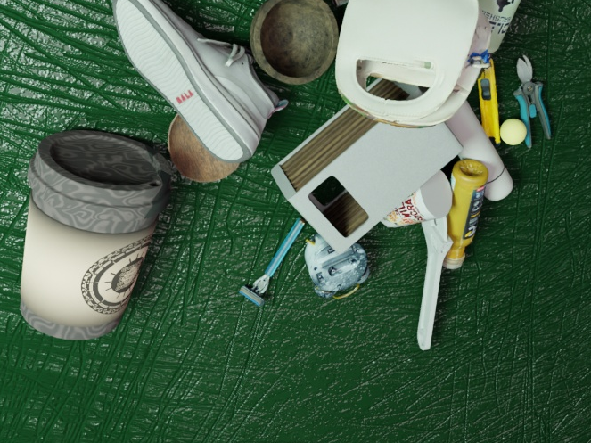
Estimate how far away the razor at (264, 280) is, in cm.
121.2
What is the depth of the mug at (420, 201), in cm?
120.1
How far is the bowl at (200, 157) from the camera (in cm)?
111.0
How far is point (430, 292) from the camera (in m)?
1.277
